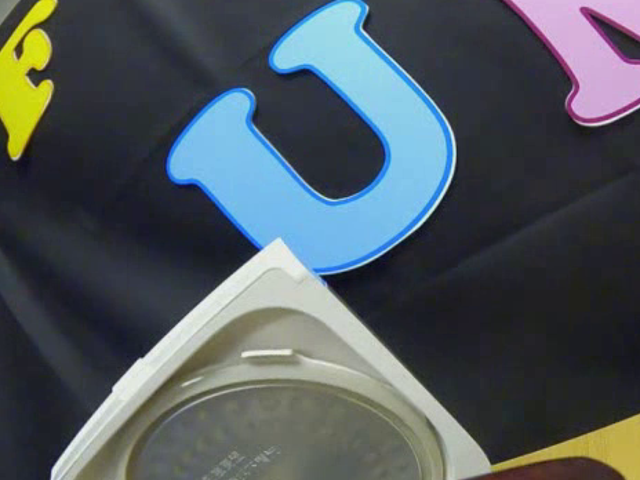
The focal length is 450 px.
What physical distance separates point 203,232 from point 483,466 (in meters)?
0.46

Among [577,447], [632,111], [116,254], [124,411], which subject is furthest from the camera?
[116,254]

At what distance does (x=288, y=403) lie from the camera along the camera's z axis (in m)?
0.20

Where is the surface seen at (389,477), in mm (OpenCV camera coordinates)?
(33, 150, 214)

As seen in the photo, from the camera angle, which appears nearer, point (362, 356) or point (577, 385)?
point (362, 356)

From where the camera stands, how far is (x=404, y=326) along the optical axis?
19.57 inches

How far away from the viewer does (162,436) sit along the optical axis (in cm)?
19.6

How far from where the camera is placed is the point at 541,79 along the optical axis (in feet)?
1.24

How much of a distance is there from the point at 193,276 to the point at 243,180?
165 millimetres

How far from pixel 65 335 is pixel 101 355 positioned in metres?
0.08

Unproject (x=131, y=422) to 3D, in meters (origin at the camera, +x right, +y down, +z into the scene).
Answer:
(-0.101, 0.094, 0.193)

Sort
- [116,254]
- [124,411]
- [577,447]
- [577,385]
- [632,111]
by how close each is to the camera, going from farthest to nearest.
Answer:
[116,254] → [577,385] → [577,447] → [632,111] → [124,411]

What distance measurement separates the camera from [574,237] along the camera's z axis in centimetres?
40.6

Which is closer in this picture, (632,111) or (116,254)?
(632,111)

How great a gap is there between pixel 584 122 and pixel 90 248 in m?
0.64

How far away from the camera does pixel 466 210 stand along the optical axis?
439 mm

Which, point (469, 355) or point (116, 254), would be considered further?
point (116, 254)

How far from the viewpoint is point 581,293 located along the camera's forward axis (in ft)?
1.37

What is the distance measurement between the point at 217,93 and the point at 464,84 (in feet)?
0.90

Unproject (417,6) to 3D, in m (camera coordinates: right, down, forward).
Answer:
(0.075, -0.281, 0.394)

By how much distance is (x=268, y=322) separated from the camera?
0.19 m

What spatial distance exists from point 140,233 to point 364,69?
0.36 m

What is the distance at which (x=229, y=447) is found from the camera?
0.660ft
